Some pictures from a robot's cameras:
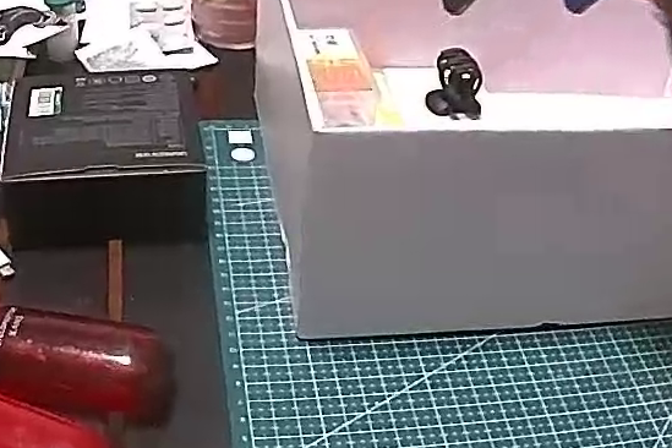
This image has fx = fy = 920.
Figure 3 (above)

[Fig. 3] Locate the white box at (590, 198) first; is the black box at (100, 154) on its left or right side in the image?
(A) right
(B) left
B
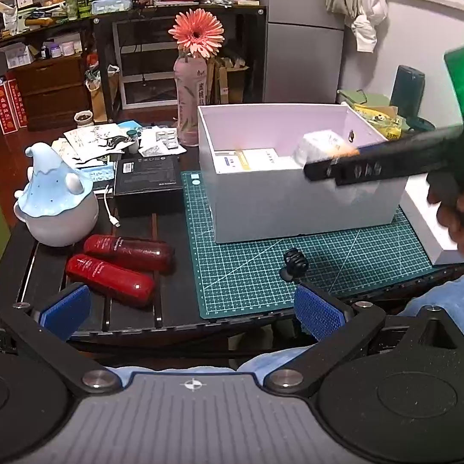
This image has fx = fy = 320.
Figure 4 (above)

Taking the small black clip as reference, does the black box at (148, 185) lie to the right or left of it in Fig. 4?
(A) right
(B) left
B
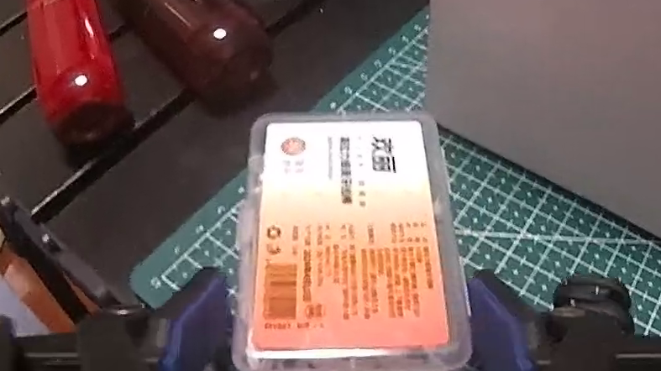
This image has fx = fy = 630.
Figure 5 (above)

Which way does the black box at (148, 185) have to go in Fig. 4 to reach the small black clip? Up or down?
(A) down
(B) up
A
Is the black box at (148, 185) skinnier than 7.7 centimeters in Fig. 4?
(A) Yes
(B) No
B
